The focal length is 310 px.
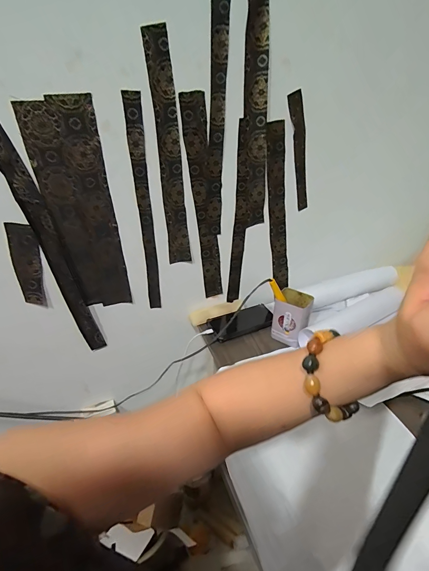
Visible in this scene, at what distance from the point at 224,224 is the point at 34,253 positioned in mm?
384

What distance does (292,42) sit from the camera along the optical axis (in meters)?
0.560

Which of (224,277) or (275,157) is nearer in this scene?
(275,157)

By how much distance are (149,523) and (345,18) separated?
3.892 feet

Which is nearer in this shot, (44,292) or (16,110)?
(16,110)

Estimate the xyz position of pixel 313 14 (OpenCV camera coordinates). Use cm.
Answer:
(18.6, -50.6, 57.1)

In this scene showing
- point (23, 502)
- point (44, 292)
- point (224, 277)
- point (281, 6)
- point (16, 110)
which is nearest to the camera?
point (23, 502)

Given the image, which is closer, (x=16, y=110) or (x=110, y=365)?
(x=16, y=110)

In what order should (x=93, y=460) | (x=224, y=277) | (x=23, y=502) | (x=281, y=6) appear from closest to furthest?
(x=23, y=502) < (x=93, y=460) < (x=281, y=6) < (x=224, y=277)

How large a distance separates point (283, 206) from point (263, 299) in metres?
0.247

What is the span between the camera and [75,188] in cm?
55.2

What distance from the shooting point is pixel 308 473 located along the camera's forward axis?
489 millimetres

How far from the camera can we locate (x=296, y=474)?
495 mm

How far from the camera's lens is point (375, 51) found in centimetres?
65.9

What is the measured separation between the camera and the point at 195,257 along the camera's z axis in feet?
2.338

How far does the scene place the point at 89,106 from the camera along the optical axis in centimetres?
50.2

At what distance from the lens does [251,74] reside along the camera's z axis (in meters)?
0.546

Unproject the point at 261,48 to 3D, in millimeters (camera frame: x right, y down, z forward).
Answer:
(82, -408, 528)

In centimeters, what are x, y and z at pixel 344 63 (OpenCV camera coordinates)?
(27.3, -46.6, 64.1)

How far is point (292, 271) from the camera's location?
85.3 cm

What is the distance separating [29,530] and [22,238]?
19.85 inches

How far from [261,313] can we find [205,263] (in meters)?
0.224

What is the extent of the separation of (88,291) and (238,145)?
428 millimetres
